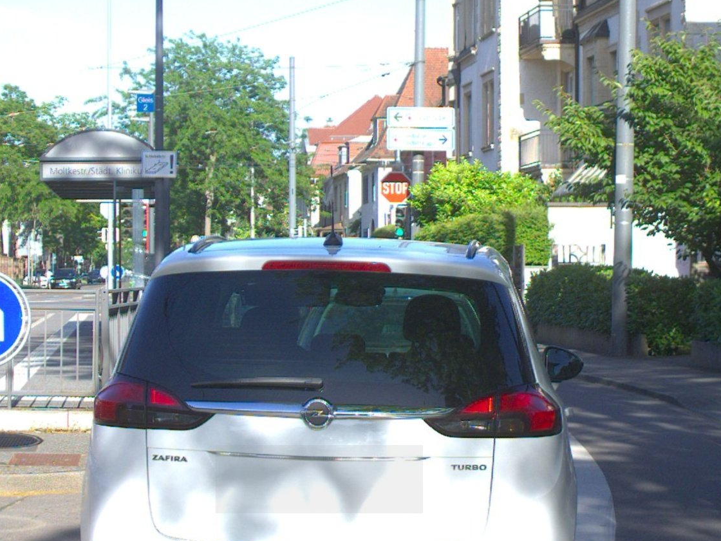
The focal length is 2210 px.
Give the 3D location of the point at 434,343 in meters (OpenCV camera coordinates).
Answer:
(0.25, 0.25, 7.63)

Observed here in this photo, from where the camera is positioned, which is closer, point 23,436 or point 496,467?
point 496,467

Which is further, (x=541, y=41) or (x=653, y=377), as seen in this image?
(x=541, y=41)

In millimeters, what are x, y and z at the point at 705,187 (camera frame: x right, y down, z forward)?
(5340, -1271, 34418)

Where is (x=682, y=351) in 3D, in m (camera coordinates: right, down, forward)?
(4.98, 1.25, 34.49)

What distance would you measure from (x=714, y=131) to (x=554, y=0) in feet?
104

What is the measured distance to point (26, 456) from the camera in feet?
49.7

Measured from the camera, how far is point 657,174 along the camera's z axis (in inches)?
1408

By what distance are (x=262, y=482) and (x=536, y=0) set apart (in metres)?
60.5

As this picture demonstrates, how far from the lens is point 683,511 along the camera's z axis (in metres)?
14.3

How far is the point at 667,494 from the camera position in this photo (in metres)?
15.2

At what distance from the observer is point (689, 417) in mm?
22657

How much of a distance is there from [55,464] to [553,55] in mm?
52496

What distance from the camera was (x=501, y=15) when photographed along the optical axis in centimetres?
7091

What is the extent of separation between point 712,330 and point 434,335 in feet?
89.1

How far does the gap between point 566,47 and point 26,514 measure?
52.0m

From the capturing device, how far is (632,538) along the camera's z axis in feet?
41.9

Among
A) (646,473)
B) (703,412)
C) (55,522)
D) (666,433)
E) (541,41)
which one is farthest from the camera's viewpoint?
(541,41)

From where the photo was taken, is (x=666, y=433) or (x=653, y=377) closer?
(x=666, y=433)

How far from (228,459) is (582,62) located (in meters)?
59.5

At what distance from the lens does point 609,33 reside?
200 ft

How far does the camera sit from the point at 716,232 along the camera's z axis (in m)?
37.3

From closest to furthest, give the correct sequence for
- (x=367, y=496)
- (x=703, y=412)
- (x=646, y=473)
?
(x=367, y=496) < (x=646, y=473) < (x=703, y=412)
